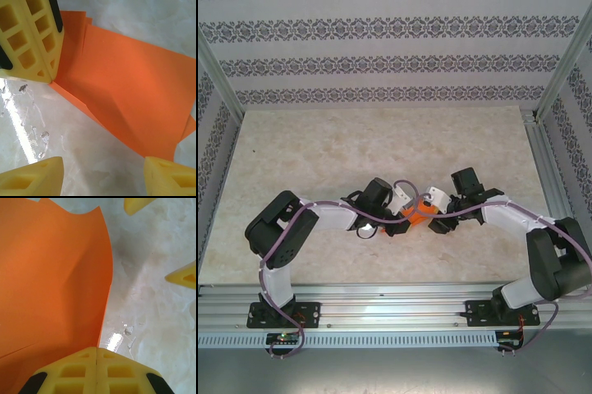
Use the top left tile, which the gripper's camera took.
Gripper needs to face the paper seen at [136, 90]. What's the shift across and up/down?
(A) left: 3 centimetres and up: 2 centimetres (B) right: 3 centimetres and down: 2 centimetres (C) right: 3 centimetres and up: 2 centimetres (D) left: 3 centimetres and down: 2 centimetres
(C) right: 3 centimetres and up: 2 centimetres
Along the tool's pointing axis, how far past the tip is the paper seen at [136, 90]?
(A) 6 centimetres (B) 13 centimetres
(A) 6 centimetres
